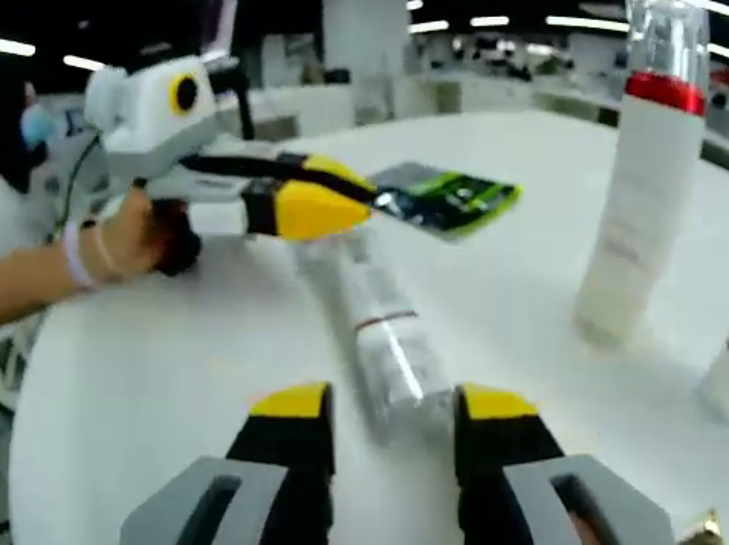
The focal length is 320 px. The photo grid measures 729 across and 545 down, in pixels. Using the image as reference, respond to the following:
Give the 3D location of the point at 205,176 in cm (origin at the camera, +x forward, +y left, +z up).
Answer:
(17.1, 9.6, 5.5)

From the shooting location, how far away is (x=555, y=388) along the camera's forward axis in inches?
4.66

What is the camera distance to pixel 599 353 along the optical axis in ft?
0.414

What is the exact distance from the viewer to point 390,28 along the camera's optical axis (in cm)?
335.3

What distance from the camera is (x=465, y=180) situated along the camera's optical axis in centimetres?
31.2

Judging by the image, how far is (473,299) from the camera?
17.5 centimetres

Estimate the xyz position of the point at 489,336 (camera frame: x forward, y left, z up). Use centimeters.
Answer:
(15.0, -6.1, -3.3)

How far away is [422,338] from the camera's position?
0.397 feet

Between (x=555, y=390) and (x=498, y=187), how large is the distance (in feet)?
0.740

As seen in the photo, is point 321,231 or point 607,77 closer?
point 321,231

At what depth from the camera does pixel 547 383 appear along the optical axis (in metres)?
0.121

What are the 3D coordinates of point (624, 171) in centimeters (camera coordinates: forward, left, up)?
(9.7, -10.6, 4.0)

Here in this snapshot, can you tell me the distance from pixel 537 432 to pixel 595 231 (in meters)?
0.221

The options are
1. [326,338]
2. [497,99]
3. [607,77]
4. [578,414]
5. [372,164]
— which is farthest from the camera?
[607,77]

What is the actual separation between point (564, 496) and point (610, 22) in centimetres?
541.6

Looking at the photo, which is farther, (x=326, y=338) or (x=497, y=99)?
(x=497, y=99)

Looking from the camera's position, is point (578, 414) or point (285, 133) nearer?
point (578, 414)

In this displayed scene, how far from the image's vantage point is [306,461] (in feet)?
0.222

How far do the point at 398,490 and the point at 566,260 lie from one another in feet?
0.590

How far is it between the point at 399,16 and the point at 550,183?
4405 millimetres

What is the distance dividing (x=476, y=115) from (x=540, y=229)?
59.7 centimetres

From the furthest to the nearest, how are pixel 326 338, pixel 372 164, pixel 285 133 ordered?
pixel 285 133 → pixel 372 164 → pixel 326 338

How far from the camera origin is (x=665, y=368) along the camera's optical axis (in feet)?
0.346
